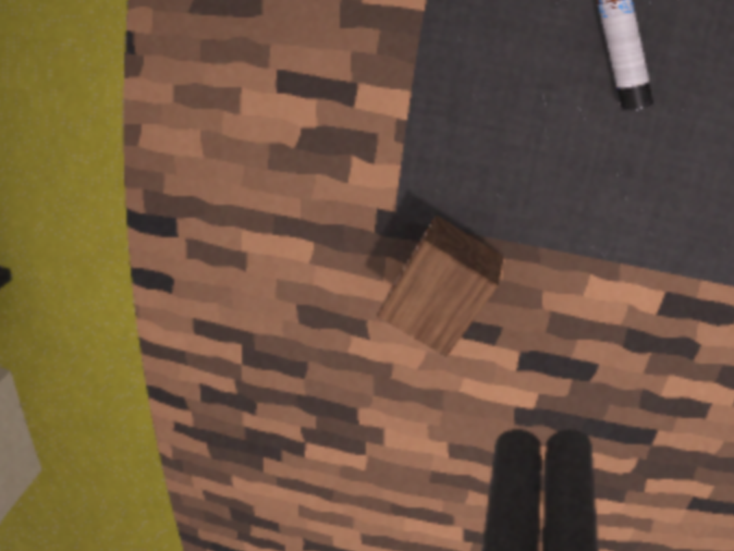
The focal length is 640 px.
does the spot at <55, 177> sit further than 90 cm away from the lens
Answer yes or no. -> yes
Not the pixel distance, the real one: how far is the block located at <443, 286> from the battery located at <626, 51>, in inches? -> 6.5
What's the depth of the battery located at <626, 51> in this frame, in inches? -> 11.9
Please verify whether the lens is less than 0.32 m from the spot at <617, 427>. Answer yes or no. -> no
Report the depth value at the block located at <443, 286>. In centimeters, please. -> 36.4
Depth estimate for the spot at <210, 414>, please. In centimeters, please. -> 52.3
